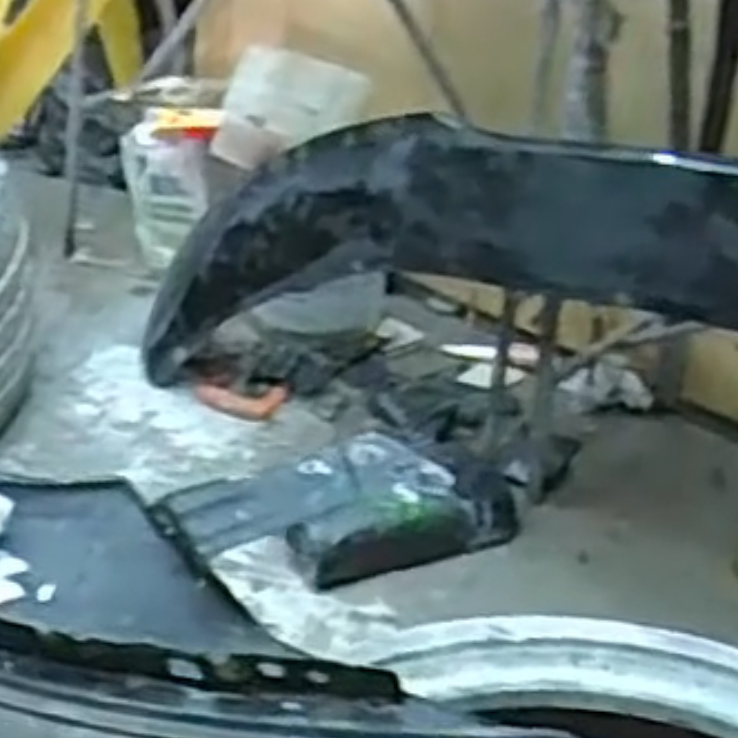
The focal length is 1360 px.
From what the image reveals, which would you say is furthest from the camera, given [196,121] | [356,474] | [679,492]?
[196,121]

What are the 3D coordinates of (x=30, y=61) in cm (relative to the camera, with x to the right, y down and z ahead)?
(-42.9, -39.0, 172.9)

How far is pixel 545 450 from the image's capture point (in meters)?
1.331

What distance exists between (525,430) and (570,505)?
0.284ft

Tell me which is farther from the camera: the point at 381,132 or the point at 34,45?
the point at 34,45

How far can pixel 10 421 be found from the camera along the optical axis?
4.715 feet

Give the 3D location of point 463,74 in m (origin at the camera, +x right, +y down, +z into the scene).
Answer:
(0.109, -0.339, 1.571)

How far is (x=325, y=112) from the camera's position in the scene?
1.464m

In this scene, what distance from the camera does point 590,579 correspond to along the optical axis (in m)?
1.249

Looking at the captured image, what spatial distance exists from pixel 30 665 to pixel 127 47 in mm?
1291

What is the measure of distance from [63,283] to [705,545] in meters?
0.846

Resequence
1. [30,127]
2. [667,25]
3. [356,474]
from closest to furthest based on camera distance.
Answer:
[356,474] → [667,25] → [30,127]

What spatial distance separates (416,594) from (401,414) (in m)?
0.263

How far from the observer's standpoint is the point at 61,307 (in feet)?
5.393

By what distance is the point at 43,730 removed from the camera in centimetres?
111.7

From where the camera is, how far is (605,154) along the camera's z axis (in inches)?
42.31

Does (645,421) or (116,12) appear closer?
(645,421)

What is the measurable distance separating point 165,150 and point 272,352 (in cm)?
27.2

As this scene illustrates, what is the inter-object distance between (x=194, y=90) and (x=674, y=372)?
655 mm

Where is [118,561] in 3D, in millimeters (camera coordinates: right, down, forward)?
(-173, 133, 944)

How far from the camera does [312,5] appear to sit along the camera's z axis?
1.674 meters

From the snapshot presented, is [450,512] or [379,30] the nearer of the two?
[450,512]

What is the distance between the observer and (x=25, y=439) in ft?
4.734
